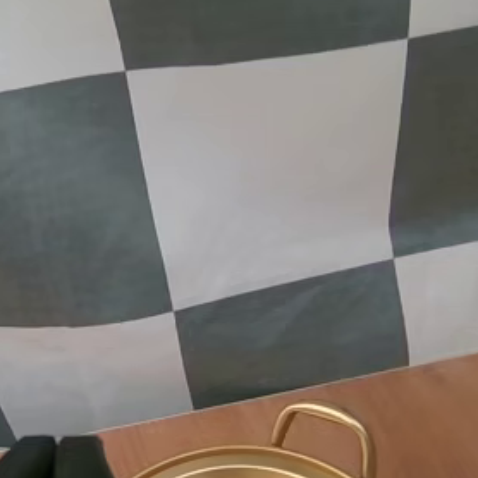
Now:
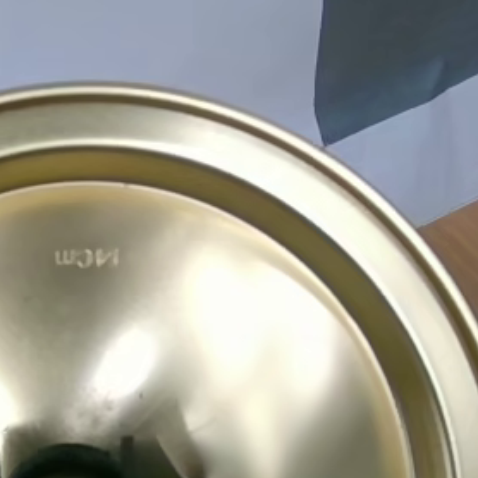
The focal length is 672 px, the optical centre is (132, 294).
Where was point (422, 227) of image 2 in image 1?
[477, 355]
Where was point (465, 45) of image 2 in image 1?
out of view
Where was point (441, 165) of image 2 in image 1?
out of view
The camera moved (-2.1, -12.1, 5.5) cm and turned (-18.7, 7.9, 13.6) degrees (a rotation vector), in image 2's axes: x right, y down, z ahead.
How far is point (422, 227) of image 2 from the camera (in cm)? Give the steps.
Match in image 1: (477, 355)
Lens distortion: small
Without the rotation = (477, 355) rotated by (18.7, -7.9, -13.6) degrees = (357, 65)
Shift in y = 65 - 227 = -162 px
Pixels from centre = 65 - 294 = -229 px
Depth = (focal length * move down - pixels from centre * move ahead) / shift = (672 * (-12.1) - (-229) * 5.5) / (-162) = (-8131.2 - (-1259.5)) / (-162) = -6871.7 / (-162) = 42.4 cm
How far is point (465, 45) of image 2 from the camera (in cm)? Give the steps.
Match in image 1: out of view, so can't triangulate
Estimated depth: about 35.9 cm
